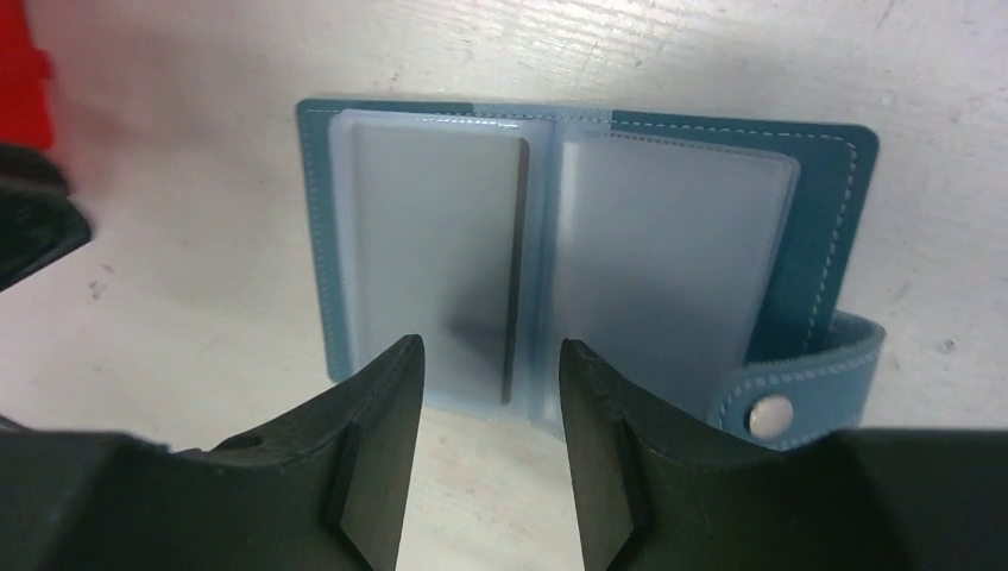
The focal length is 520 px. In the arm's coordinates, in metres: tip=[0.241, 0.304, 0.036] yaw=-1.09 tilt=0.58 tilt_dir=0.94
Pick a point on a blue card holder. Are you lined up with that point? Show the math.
Blue card holder: at (527, 225)
Spot straight below the gripper: (508, 319)
Offset right in the image ≈ 0.005 m
Offset up in the image ≈ 0.032 m
Image right, in the arm's axes = (cos(yaw), sin(yaw)) = (cos(-1.09), sin(-1.09)) = (0.462, -0.887)
Image up, in the arm's axes = (-sin(yaw), cos(yaw)) = (0.887, 0.462)
Move = offset right × image right + offset up × image up = 0.005 × (0.462, -0.887) + 0.032 × (0.887, 0.462) = (0.031, 0.010) m
Target = tip + move = (0.241, 0.304) + (0.031, 0.010) = (0.272, 0.314) m
Distance to move = √(0.031² + 0.010²) = 0.033 m
Lined up (within 0.02 m)? 0.033 ≥ 0.02, so no
